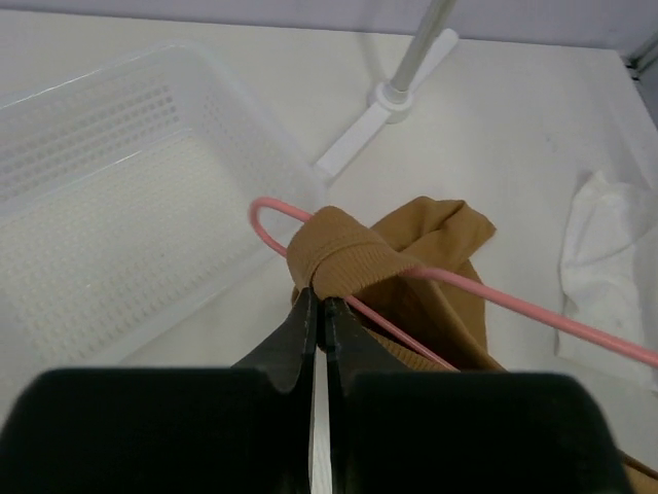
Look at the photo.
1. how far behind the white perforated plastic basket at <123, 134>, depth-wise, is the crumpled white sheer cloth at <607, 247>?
0.102 metres
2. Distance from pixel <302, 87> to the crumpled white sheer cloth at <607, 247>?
0.482 metres
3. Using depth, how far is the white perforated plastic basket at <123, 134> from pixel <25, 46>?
0.208 metres
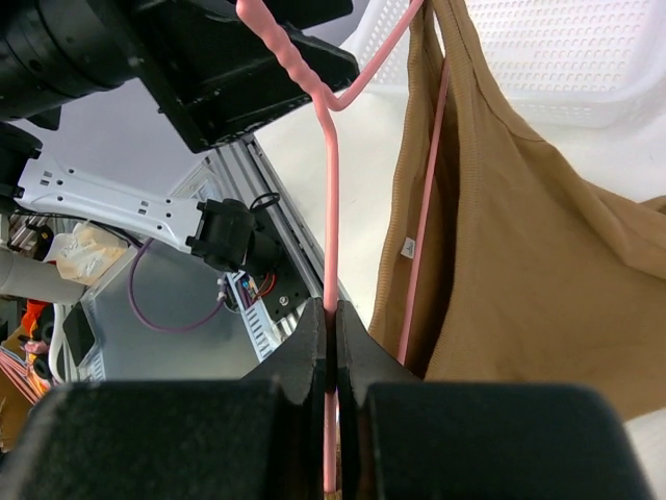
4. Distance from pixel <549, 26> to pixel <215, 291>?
0.611 metres
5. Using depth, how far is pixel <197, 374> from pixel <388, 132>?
0.475 metres
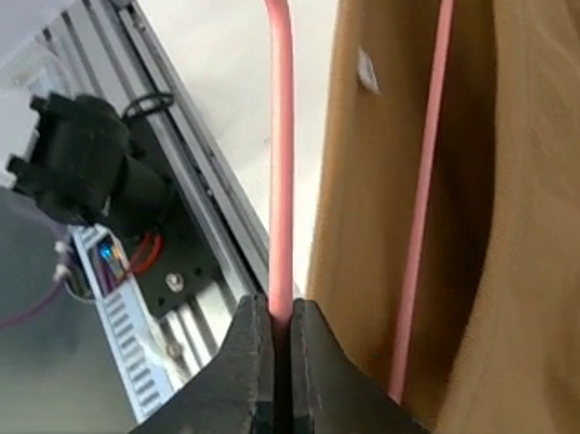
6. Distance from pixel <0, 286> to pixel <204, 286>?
0.244 metres
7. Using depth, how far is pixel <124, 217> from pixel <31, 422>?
0.201 metres
